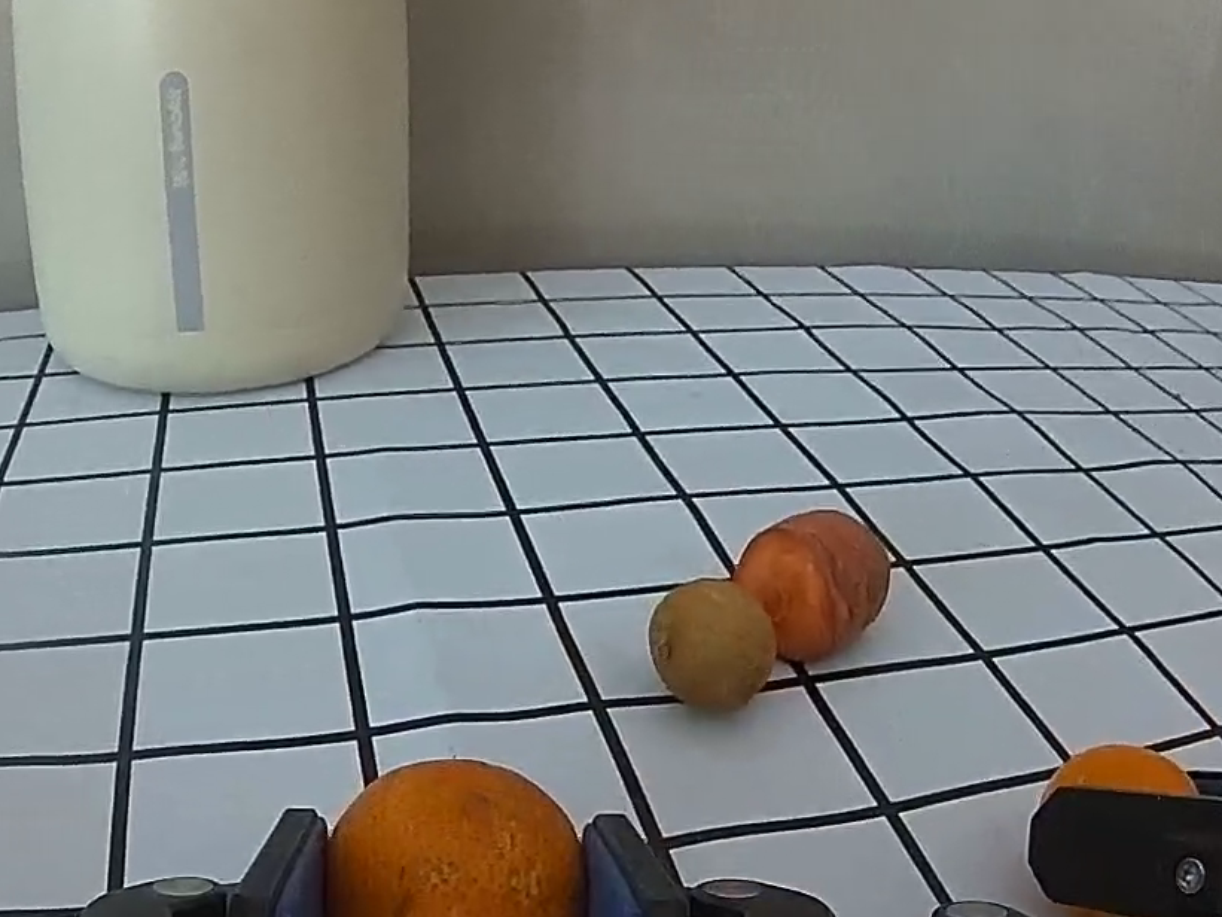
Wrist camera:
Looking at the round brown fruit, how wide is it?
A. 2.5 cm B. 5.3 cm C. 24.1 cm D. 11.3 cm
A
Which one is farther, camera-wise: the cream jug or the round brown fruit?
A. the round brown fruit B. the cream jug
B
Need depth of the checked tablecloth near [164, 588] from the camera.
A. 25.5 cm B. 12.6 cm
A
